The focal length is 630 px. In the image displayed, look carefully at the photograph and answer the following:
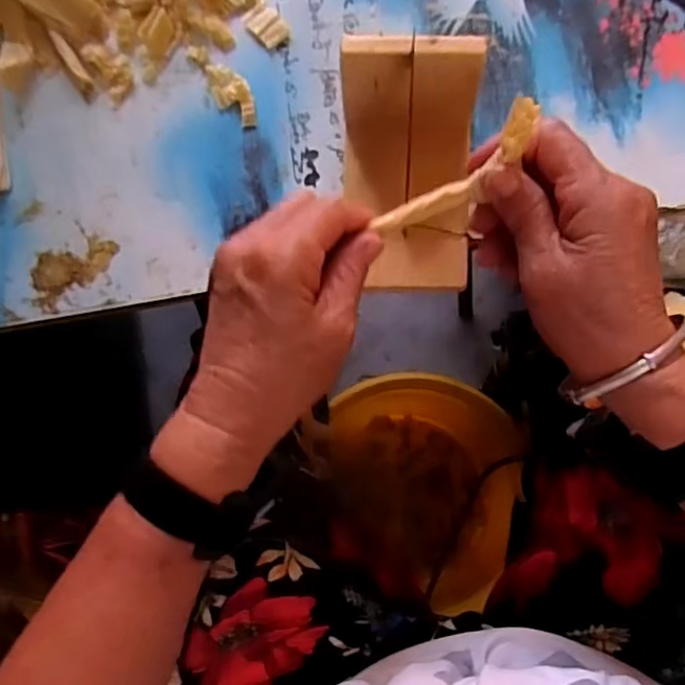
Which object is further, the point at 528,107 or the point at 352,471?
the point at 352,471

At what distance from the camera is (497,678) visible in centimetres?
29.1

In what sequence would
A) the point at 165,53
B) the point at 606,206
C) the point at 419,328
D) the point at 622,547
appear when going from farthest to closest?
the point at 419,328 → the point at 165,53 → the point at 622,547 → the point at 606,206

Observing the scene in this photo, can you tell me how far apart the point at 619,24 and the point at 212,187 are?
273 mm

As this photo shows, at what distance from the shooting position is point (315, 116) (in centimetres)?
41.8

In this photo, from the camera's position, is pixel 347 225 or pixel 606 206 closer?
pixel 606 206

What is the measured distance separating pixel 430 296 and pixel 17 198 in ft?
1.94

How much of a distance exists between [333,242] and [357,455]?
1.530 feet

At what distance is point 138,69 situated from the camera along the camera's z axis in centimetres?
42.6

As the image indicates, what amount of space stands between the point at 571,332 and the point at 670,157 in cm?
18.2

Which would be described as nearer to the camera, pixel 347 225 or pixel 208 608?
pixel 347 225

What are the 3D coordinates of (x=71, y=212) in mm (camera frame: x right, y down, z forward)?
(-164, -75, 409)

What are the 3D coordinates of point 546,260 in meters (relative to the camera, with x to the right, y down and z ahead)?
(0.094, -0.035, 0.296)

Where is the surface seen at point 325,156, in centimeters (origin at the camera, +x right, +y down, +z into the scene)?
(-0.9, -11.0, 41.1)

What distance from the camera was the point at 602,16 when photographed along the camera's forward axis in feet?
1.40

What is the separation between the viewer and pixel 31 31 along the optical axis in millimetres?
429

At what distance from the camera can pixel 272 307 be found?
284 millimetres

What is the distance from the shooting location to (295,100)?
16.59 inches

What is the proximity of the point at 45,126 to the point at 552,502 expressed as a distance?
415mm

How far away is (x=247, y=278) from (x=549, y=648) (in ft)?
0.97

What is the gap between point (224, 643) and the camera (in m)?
0.46

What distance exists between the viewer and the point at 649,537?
0.38 m

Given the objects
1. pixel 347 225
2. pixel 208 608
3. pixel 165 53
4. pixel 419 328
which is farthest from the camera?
pixel 419 328
